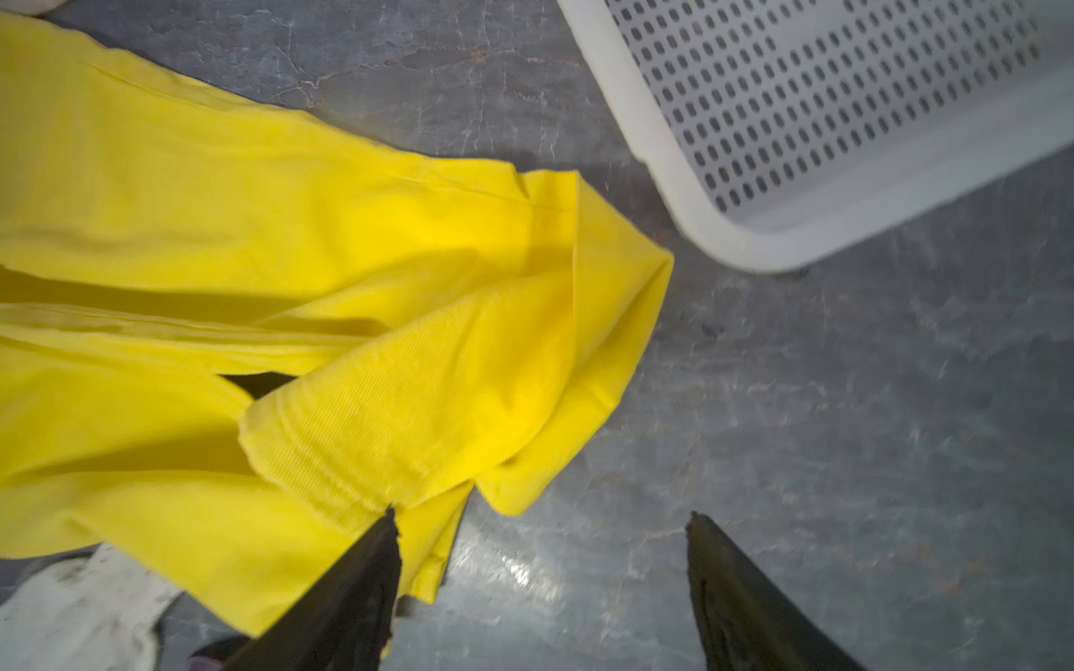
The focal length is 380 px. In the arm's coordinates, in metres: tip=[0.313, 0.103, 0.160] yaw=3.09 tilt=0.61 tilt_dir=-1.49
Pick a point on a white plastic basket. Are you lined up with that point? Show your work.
White plastic basket: pixel (807, 119)
Going straight down, the gripper lands at: (557, 457)
Gap right in the image ≈ 0.166 m
Gap up in the image ≈ 0.202 m
Image right, in the arm's axes = (cos(yaw), sin(yaw)) = (cos(3.09), sin(3.09)) = (-0.999, 0.052)
Image up, in the arm's axes = (-sin(yaw), cos(yaw)) = (-0.052, -0.999)
Move = gap right × image right + gap up × image up = 0.166 × (-0.999, 0.052) + 0.202 × (-0.052, -0.999) = (-0.176, -0.193) m
Goal = tip + move = (0.313, 0.103) + (-0.176, -0.193) = (0.137, -0.090) m
Length of the move = √((-0.176)² + (-0.193)²) = 0.261 m
Lined up (within 0.02 m)? 0.261 ≥ 0.02, so no
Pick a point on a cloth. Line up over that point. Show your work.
Cloth: pixel (221, 239)
Going straight down, the gripper lands at: (557, 457)
Gap right in the image ≈ -0.246 m
Gap up in the image ≈ 0.133 m
Image right, in the arm's axes = (cos(yaw), sin(yaw)) = (cos(3.09), sin(3.09)) = (-0.999, 0.052)
Image up, in the arm's axes = (-sin(yaw), cos(yaw)) = (-0.052, -0.999)
Move = gap right × image right + gap up × image up = -0.246 × (-0.999, 0.052) + 0.133 × (-0.052, -0.999) = (0.239, -0.146) m
Goal = tip + move = (0.313, 0.103) + (0.239, -0.146) = (0.552, -0.043) m
Length of the move = √(0.239² + (-0.146)²) = 0.280 m
Lined up before moving (within 0.02 m)? 0.280 ≥ 0.02, so no
